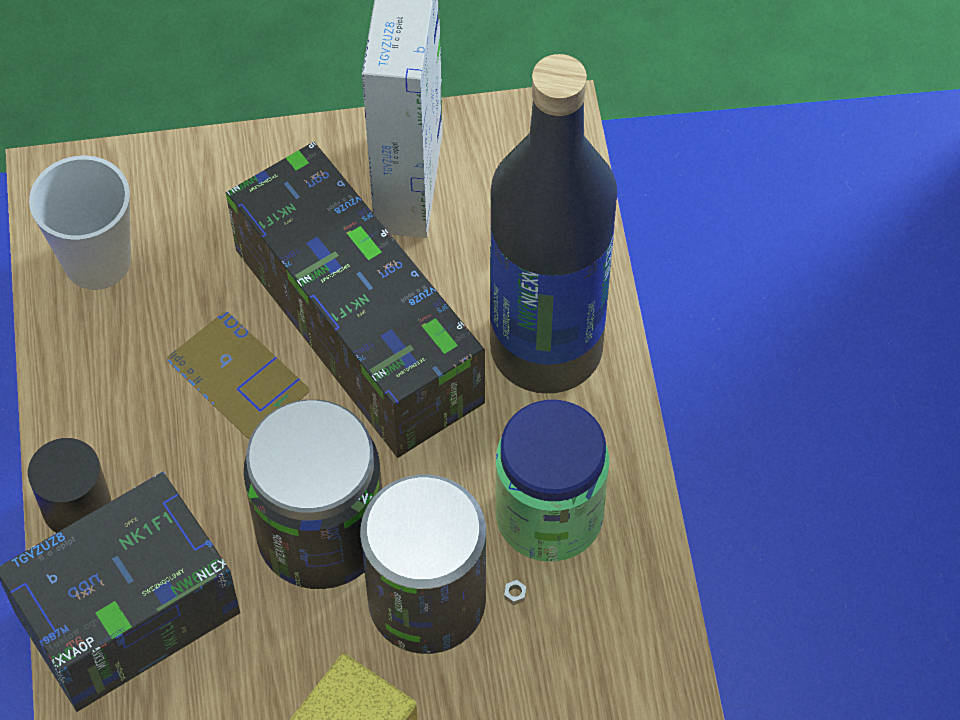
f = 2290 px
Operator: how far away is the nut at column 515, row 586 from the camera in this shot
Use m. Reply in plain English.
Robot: In this image, the depth of the nut at column 515, row 586 is roughly 1.44 m.
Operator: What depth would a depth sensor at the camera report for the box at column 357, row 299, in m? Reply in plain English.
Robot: In camera coordinates, the box at column 357, row 299 has a depth of 1.46 m.
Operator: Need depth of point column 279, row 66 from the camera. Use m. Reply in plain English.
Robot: Looking through the camera, point column 279, row 66 is about 2.42 m away.
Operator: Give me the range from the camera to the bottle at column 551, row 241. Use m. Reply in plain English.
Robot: The range from the camera to the bottle at column 551, row 241 is 1.35 m.
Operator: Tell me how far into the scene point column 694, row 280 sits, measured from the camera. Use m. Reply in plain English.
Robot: Looking through the camera, point column 694, row 280 is about 1.56 m away.
